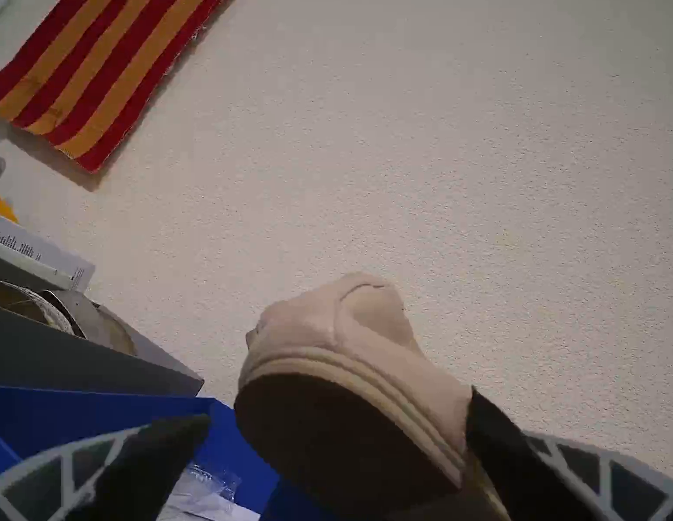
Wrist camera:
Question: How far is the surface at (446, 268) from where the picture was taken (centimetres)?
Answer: 48.0 cm

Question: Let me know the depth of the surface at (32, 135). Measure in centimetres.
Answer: 65.5 cm

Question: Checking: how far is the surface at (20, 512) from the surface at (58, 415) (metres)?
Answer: 0.193 m

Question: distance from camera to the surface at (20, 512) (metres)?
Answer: 0.057 m

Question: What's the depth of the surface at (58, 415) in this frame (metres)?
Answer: 0.214 m

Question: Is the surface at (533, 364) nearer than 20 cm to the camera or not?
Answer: No

